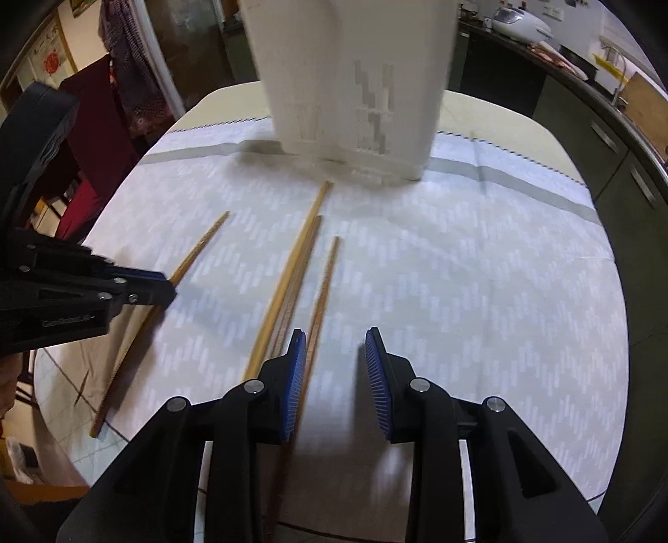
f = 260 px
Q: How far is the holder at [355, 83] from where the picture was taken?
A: 12.7 centimetres.
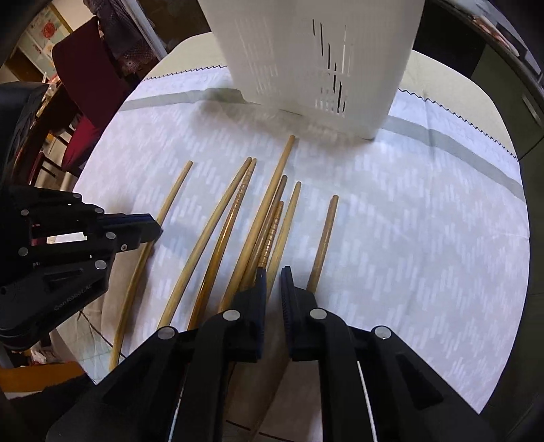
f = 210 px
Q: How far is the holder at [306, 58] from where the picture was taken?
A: 9.8 centimetres.
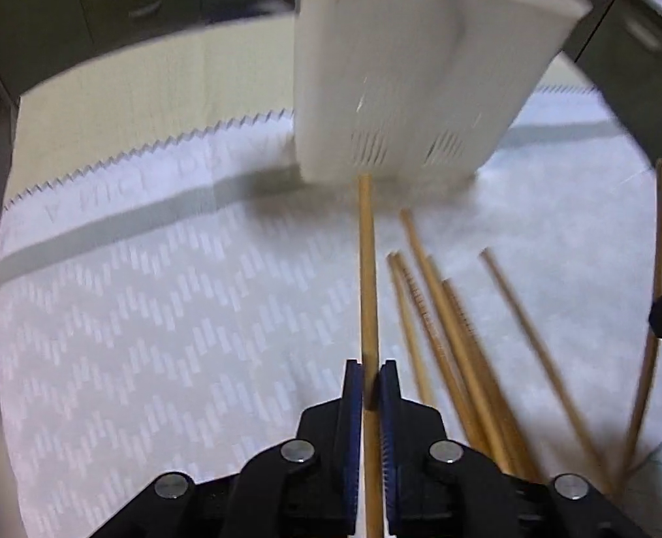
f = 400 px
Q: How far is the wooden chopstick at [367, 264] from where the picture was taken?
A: 16.6 centimetres.
